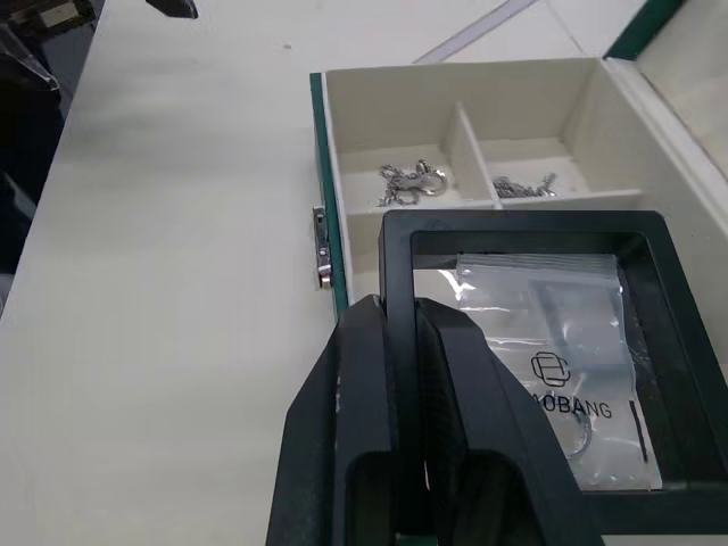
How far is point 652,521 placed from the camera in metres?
0.080

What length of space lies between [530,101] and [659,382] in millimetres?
216

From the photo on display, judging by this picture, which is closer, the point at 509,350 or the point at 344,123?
the point at 509,350

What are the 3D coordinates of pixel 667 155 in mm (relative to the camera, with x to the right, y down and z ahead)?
(149, -58, 213)

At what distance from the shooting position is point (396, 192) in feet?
0.865

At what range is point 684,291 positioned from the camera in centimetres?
9.9

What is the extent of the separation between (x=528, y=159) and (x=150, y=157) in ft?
0.790

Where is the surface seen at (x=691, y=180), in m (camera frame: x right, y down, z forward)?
(0.154, -0.044, 0.204)

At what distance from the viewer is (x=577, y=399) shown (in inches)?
3.82

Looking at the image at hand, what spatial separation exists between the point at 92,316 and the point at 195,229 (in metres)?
0.069

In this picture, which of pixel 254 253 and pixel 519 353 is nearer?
pixel 519 353

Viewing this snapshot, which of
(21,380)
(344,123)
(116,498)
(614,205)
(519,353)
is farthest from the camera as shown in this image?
(344,123)

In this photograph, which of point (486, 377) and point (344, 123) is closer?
point (486, 377)

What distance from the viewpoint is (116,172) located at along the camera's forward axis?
0.274 m

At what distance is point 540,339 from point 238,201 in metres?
0.207

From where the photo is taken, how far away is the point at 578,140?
0.895 feet

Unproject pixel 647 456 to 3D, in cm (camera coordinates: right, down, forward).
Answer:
(6.1, 3.9, 9.3)

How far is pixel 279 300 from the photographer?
0.230 meters

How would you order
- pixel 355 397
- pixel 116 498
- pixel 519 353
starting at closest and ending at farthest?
pixel 355 397, pixel 519 353, pixel 116 498

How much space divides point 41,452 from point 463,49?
0.377 metres

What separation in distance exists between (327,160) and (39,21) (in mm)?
186

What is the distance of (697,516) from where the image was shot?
8.1 cm

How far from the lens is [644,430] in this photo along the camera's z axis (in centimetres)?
9.5
